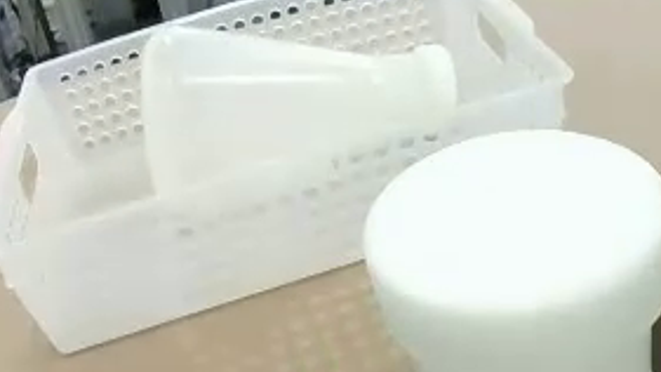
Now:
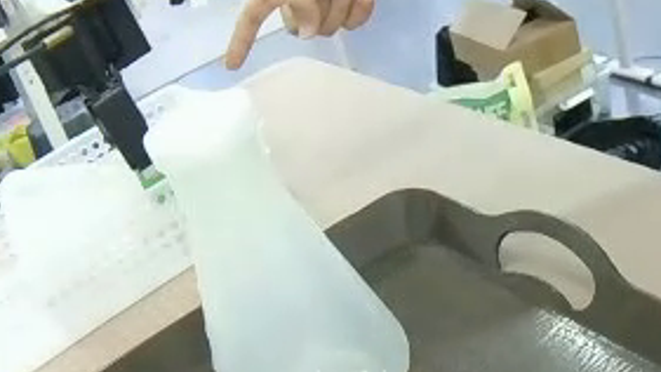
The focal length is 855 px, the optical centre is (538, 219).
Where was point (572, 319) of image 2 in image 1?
out of view
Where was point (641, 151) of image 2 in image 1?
out of view
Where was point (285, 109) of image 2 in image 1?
[585, 23]
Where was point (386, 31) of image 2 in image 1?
out of view
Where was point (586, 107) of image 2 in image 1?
out of view
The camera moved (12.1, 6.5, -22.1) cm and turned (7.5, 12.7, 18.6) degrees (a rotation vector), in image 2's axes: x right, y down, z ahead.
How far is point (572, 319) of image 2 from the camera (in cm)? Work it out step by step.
Match in image 1: out of view, so can't triangulate
Depth: about 45.2 cm
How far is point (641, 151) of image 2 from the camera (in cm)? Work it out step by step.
Match in image 1: out of view, so can't triangulate
Depth: about 227.9 cm
